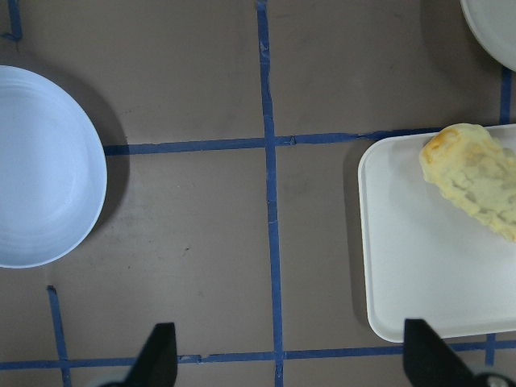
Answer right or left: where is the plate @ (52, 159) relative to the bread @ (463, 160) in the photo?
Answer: Left.
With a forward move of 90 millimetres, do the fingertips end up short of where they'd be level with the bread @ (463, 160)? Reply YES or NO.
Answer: YES.
